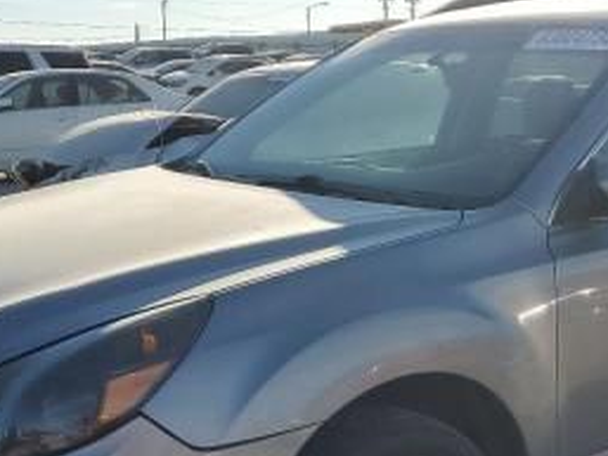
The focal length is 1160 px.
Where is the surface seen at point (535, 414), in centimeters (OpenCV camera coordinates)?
(61, 49, 299)

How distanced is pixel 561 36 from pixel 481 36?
1.25ft

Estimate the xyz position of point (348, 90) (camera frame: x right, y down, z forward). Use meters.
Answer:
(0.16, -0.48, 4.17)

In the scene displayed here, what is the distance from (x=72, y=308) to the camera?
8.38ft

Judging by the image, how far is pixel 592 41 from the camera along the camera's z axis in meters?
3.50

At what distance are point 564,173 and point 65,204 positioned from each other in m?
1.48

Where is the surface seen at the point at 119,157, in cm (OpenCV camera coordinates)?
(-145, -55, 960)

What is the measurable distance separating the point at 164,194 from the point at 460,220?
0.99 metres

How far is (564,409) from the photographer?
120 inches

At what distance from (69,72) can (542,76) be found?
48.3 feet

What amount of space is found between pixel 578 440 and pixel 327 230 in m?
0.93

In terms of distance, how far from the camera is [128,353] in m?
2.44

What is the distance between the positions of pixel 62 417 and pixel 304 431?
509mm

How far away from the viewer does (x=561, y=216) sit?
10.1ft

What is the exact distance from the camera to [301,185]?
11.5 ft

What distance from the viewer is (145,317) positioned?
2496 mm

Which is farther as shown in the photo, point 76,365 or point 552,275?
point 552,275

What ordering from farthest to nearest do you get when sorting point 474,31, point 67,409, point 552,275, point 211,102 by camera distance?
1. point 211,102
2. point 474,31
3. point 552,275
4. point 67,409

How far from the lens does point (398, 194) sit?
3263 millimetres

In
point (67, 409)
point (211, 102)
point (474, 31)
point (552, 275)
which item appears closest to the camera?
point (67, 409)

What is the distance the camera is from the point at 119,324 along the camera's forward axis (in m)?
2.48

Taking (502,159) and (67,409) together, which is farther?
(502,159)

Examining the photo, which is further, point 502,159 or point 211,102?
point 211,102
